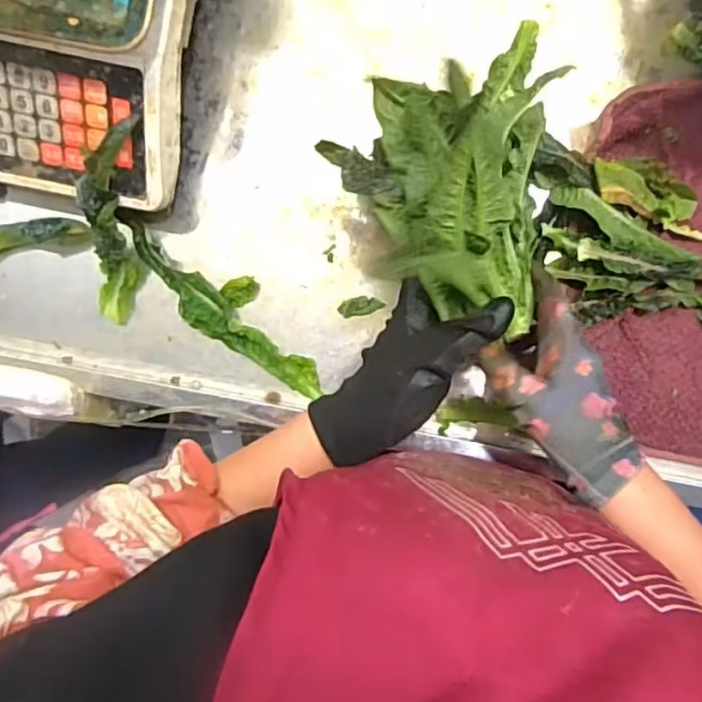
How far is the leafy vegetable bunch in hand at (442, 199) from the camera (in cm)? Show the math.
Opposite edges: (522, 23), (522, 334)
Real size: about 20.1 cm
Size in the image = 334 - 23 = 311 px
Focal length: about 610 px
Depth = focal length * real size / size in the image = 610 * 20.1 / 311 = 39.4 cm
